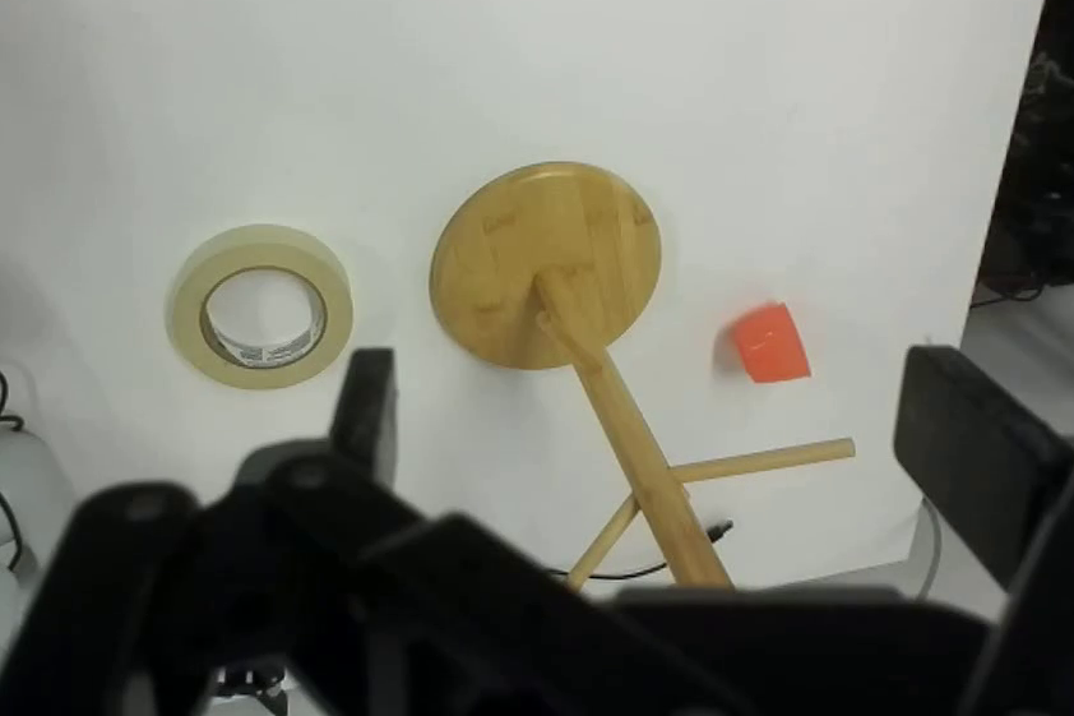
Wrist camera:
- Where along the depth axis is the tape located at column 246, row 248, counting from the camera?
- 597 millimetres
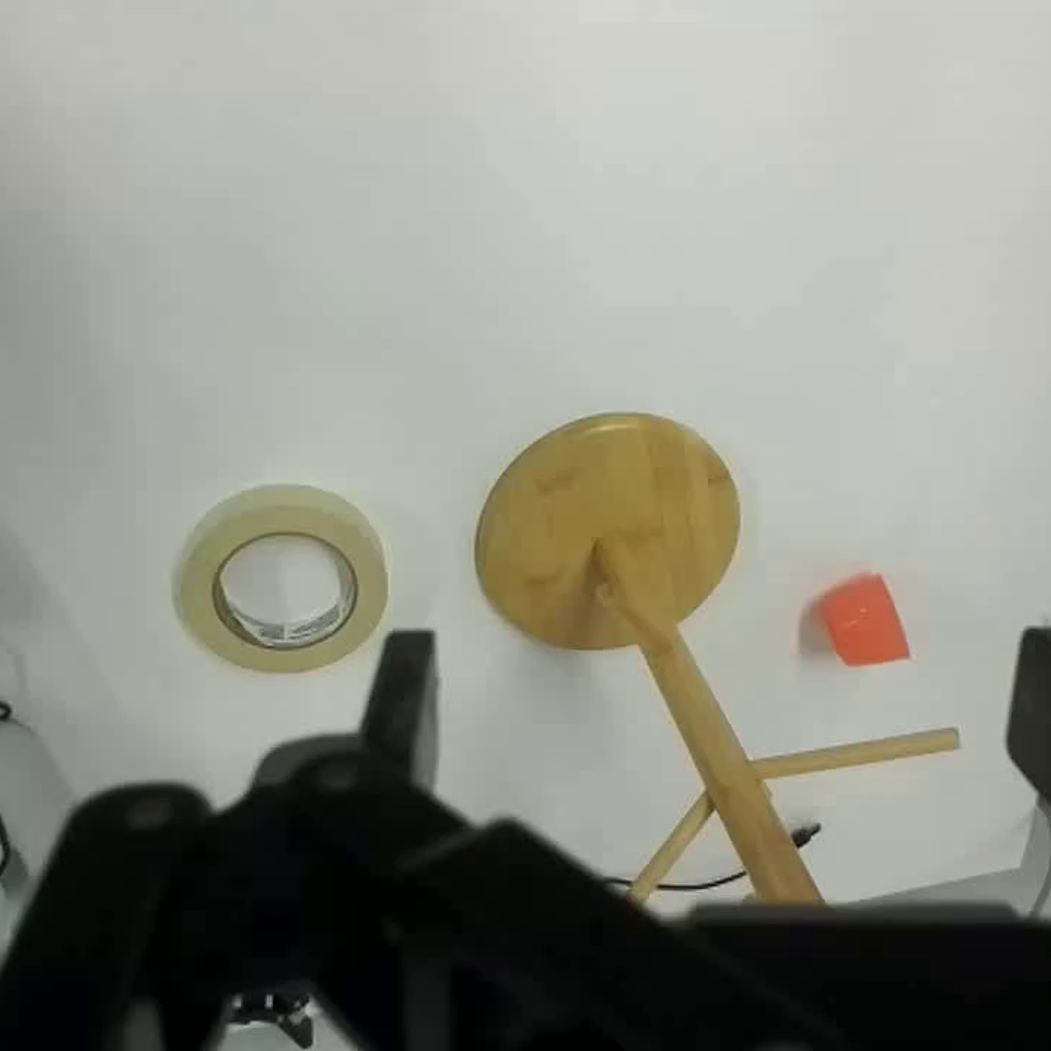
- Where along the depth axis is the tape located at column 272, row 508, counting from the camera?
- 599 millimetres
